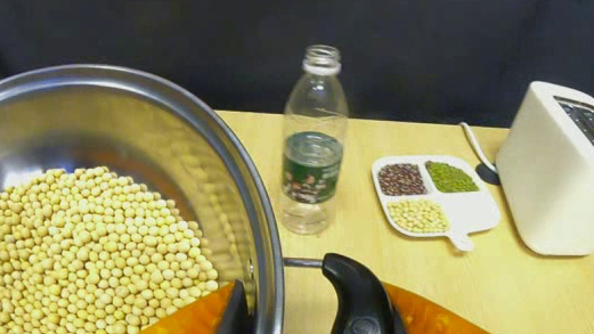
> To reach the white toaster, which way would the plastic bottle need to slide across the image, right or left? Format: JSON
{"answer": "right"}
> Quick one: the plastic bottle narrower than 0.1 m? Format: JSON
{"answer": true}
> In this photo, which way must the white toaster travel vertically to reach the plastic bottle: up or down? Format: JSON
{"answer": "up"}
